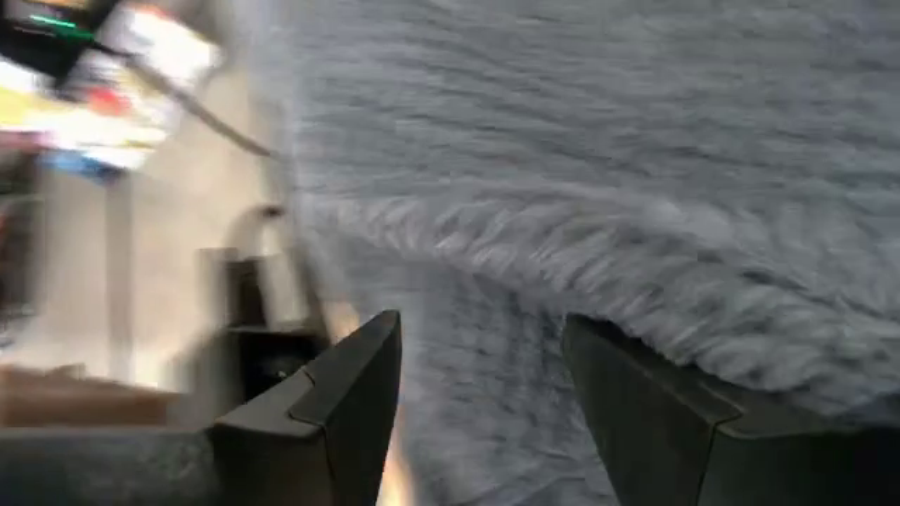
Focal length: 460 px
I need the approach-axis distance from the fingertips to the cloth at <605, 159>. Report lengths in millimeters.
23 mm
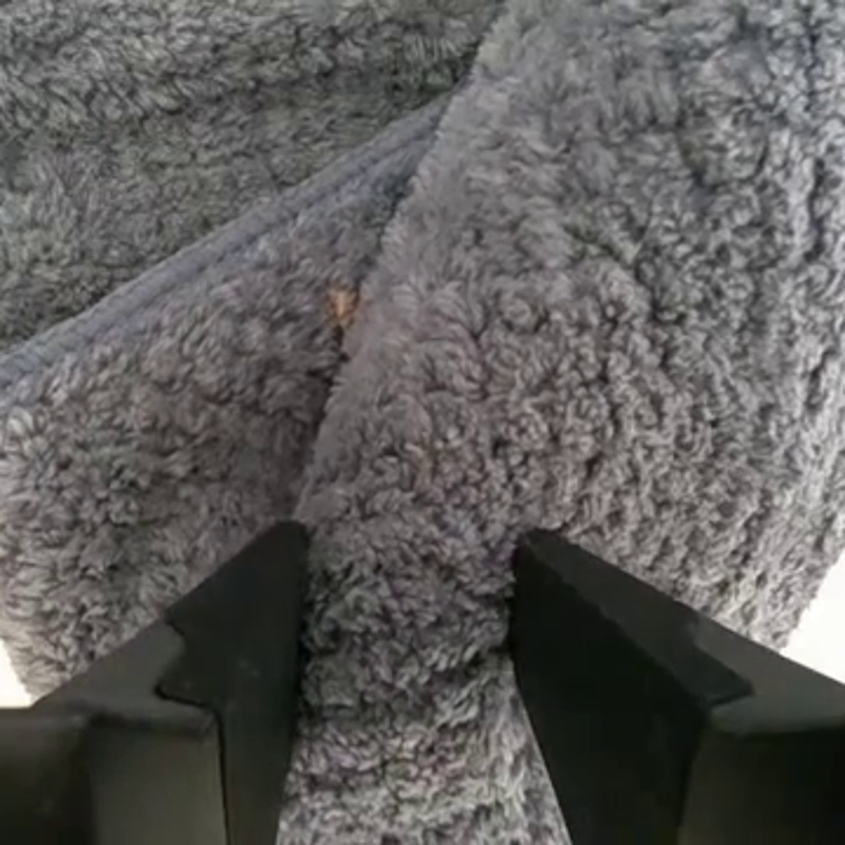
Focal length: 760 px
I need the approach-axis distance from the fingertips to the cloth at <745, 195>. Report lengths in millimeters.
9 mm
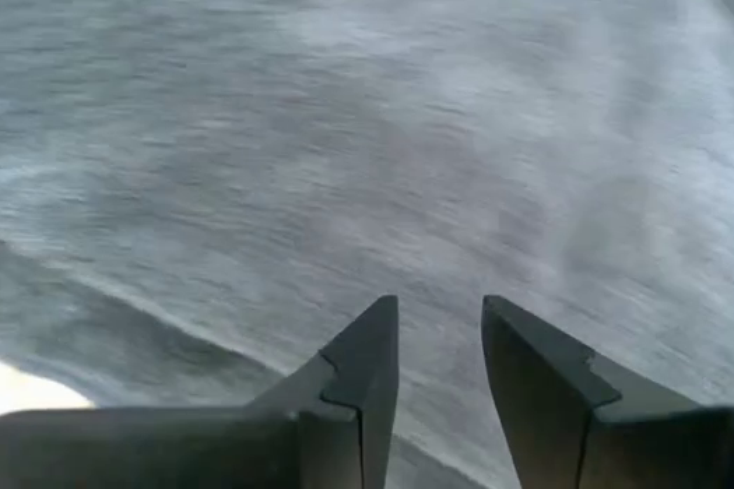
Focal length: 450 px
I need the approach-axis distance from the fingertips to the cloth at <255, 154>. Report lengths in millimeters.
79 mm
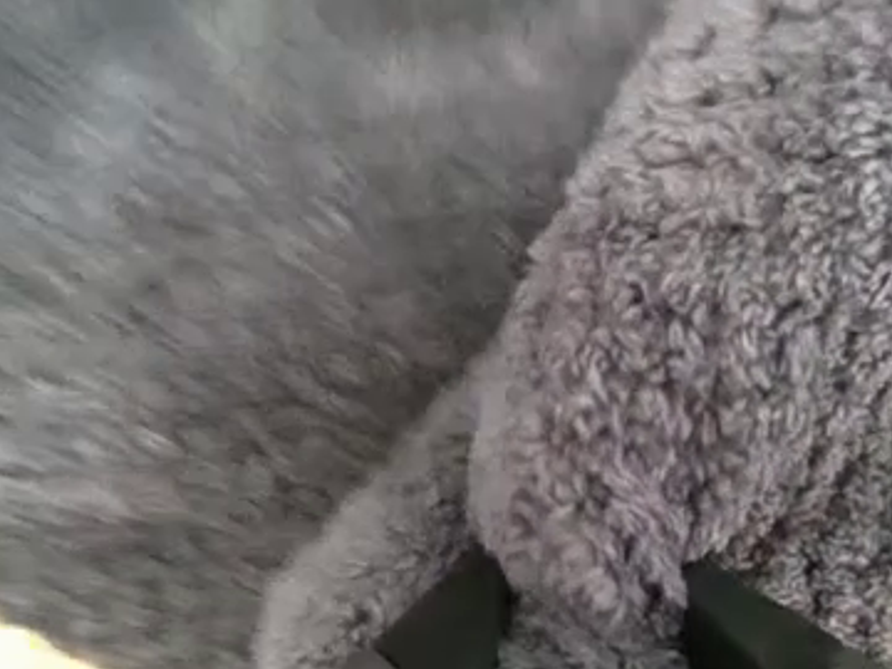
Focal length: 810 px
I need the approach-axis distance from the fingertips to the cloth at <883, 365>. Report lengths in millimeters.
17 mm
